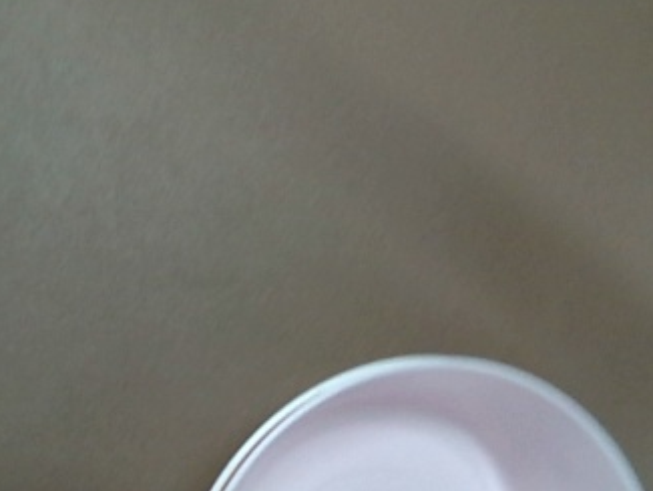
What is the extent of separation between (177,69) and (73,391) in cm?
9.4

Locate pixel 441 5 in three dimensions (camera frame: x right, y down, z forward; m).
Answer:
(0.035, -0.075, 0.248)

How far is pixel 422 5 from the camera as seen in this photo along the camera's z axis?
24.6 centimetres

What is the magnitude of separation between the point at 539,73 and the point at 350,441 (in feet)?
0.433

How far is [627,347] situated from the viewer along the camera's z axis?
0.824ft

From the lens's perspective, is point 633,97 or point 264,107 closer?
point 264,107

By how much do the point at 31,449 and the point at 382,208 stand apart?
119 mm

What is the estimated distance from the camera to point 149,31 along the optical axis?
0.220m

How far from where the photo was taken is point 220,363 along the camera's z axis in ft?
0.700

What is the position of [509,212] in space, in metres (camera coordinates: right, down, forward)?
(0.056, -0.010, 0.245)

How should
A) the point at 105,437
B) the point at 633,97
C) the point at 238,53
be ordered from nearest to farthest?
the point at 105,437
the point at 238,53
the point at 633,97

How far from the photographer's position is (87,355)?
0.203 metres

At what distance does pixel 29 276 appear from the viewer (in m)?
0.201

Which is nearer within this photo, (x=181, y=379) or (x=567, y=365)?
(x=181, y=379)

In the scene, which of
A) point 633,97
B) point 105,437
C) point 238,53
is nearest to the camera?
point 105,437

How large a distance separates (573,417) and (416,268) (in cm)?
6.2

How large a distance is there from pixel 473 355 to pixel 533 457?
1.47 inches

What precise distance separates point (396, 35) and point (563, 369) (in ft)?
0.377

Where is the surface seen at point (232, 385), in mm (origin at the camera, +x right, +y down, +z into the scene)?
(-26, 39, 213)

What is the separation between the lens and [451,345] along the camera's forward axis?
9.22 inches

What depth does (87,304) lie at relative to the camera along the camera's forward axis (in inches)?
8.07

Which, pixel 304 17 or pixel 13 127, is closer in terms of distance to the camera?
pixel 13 127

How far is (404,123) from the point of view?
23.9cm
